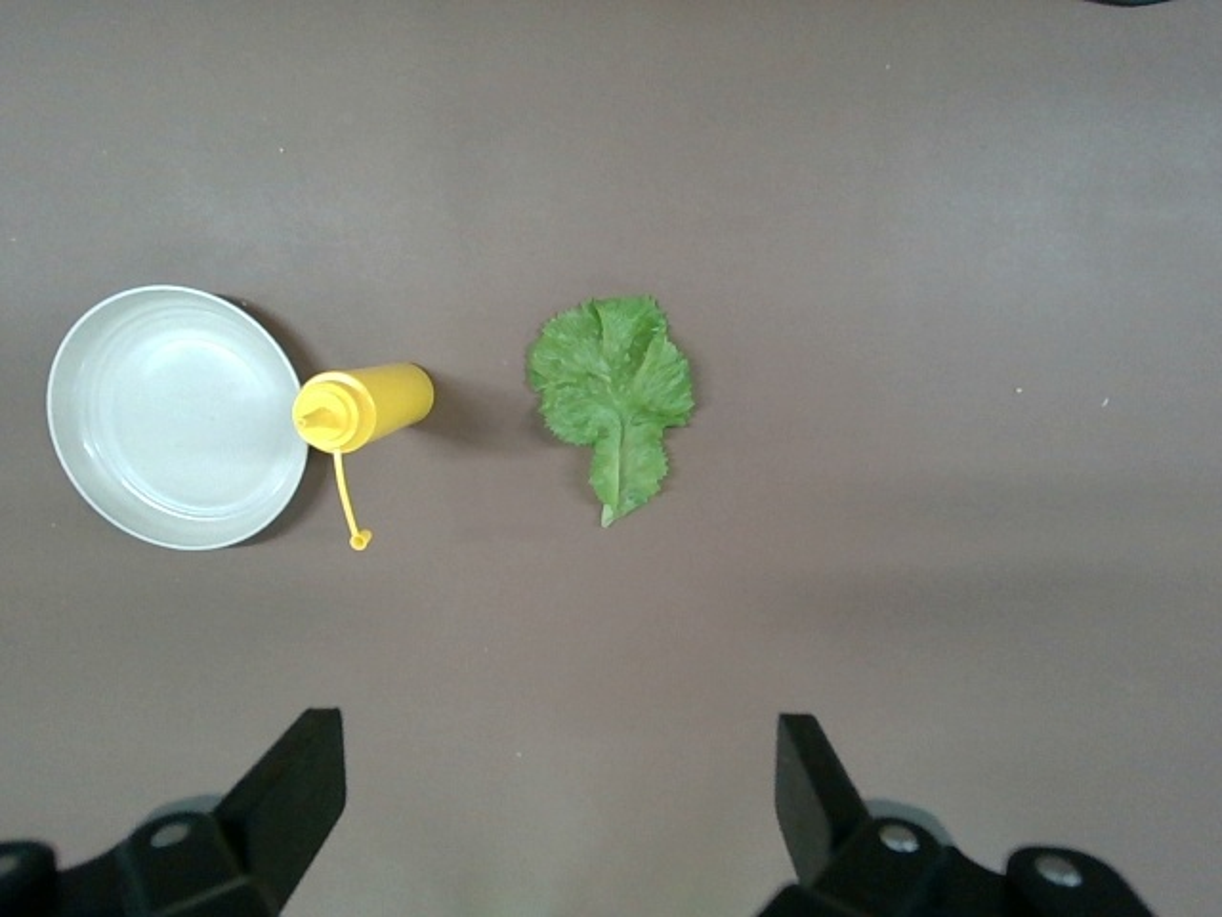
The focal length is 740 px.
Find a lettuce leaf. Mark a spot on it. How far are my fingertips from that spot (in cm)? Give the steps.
Where the fingertips would meet: pixel (567, 730), depth ≈ 16.4 cm
Lettuce leaf: pixel (611, 396), depth ≈ 54.0 cm
Ahead = object depth - fingertip depth = 54.0 - 16.4 = 37.6 cm
Right of the fingertips ≈ 0.8 cm
Down from the fingertips ≈ -10.7 cm
Straight-line distance = sqrt(ahead^2 + right^2 + down^2) = sqrt(37.6^2 + 0.8^2 + (-10.7)^2) = 39.1 cm
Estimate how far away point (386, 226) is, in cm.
54.0
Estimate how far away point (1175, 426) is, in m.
0.545
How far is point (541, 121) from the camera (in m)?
0.522
